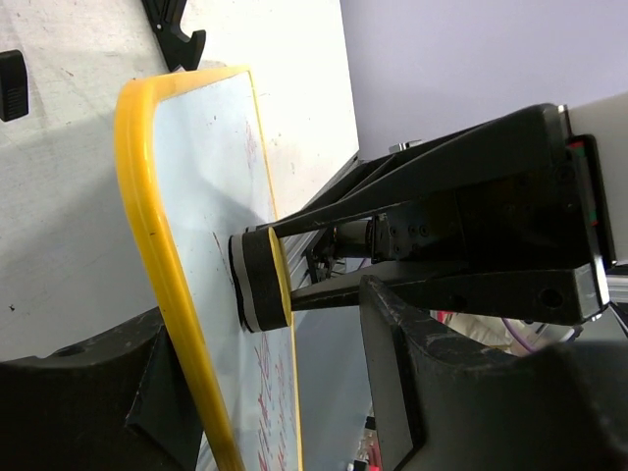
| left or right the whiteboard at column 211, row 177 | left |
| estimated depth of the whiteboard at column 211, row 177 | 13.0 cm |
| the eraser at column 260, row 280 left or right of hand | left |
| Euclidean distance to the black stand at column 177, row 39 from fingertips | 23.1 cm |
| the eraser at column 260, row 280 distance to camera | 14.6 cm |
